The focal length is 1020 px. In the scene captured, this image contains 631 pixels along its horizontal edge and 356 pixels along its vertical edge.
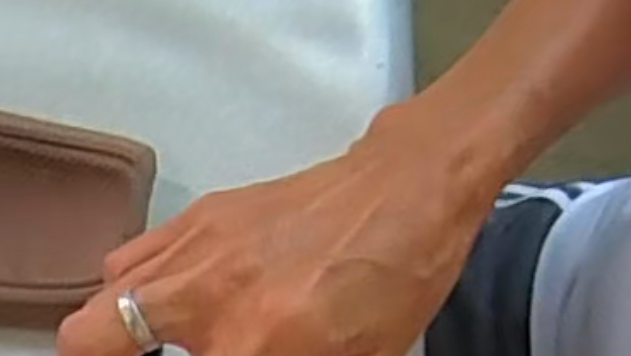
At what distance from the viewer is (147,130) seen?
1.443ft

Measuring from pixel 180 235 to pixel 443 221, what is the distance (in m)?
0.08

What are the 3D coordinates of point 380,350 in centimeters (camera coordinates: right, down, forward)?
(1.8, 5.0, 30.7)

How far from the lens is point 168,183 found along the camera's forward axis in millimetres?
432

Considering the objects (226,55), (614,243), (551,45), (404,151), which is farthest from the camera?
(614,243)

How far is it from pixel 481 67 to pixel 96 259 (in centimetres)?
16.2

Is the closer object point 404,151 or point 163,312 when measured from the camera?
point 163,312

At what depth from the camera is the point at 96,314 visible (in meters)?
0.29

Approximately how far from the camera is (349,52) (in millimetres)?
462

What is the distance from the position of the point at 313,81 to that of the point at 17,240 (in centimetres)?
14.6

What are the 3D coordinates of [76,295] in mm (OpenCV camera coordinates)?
(-93, 46, 393)

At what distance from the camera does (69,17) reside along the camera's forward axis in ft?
1.51

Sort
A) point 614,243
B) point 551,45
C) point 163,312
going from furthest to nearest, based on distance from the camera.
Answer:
point 614,243
point 551,45
point 163,312

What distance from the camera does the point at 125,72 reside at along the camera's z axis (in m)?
0.45

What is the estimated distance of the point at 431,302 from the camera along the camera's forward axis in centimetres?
31.6

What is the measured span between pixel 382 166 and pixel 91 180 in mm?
136

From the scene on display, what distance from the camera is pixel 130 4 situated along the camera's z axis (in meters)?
0.47

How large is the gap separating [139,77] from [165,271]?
16.0 centimetres

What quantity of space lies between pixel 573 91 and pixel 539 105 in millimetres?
19

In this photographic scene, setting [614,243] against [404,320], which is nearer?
[404,320]

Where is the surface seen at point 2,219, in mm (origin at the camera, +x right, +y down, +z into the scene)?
(-126, 17, 401)

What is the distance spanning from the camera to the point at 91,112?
0.44 metres

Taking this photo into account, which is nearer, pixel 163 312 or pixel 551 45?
pixel 163 312
